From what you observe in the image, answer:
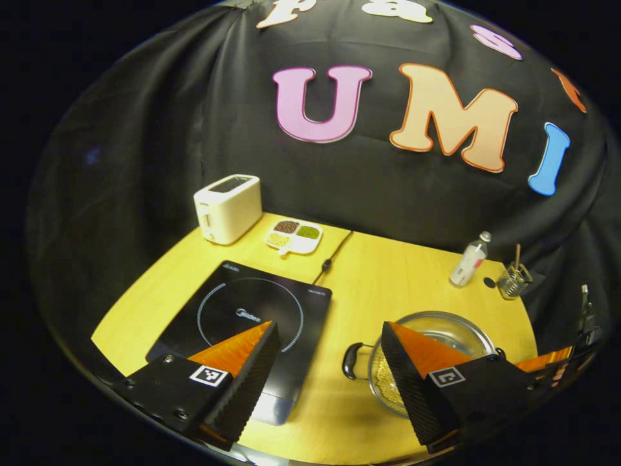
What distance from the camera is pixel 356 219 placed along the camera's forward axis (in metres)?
0.624

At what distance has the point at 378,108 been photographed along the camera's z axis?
0.405 m

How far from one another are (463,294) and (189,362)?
23.61 inches

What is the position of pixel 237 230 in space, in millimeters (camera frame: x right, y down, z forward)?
(-207, -8, 562)

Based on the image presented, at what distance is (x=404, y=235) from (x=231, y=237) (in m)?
0.517

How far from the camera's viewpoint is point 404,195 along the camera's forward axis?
52.0 centimetres

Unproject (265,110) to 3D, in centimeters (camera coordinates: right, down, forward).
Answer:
(-14.7, -41.7, 51.1)

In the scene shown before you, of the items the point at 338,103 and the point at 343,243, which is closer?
the point at 338,103

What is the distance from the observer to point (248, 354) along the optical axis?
97mm

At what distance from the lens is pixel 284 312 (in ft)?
1.131

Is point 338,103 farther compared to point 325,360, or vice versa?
point 338,103

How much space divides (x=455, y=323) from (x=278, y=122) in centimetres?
72.3

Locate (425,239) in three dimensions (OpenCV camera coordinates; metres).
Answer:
(0.361, 0.021, 0.580)

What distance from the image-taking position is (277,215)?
70.6 centimetres

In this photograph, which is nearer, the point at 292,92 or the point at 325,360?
the point at 325,360

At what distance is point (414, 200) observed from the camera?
0.518 meters

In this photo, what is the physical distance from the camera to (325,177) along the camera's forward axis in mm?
576

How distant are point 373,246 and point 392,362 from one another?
0.506m

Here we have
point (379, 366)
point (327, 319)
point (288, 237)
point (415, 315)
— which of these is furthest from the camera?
point (288, 237)

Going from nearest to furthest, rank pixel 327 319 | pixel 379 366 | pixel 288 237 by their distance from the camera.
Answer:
pixel 379 366, pixel 327 319, pixel 288 237

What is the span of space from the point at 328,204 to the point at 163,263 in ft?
1.749

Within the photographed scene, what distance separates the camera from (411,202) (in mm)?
526

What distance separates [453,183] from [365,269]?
360 mm
